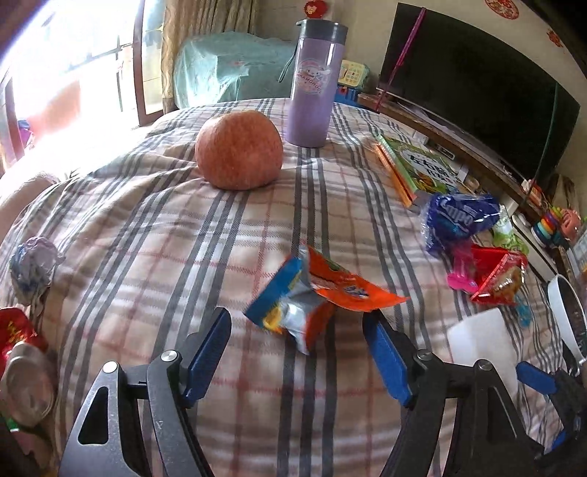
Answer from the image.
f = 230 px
Is there a bed in view? True or false?
true
Where in the image can you see the picture book? Don't guess: give unknown if it isn't shown.
(x=414, y=165)
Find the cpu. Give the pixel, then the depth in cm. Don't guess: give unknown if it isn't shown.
unknown
For point (x=241, y=390) and point (x=431, y=374), whose distance to the camera is larger? Reply in plain English.
It's point (x=241, y=390).
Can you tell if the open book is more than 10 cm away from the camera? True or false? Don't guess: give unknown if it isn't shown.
unknown
Which has the lower depth value, point (x=337, y=120) or the purple tumbler? Reply in plain English. Don't guess: give unknown if it isn't shown.
The purple tumbler is the nearer one.
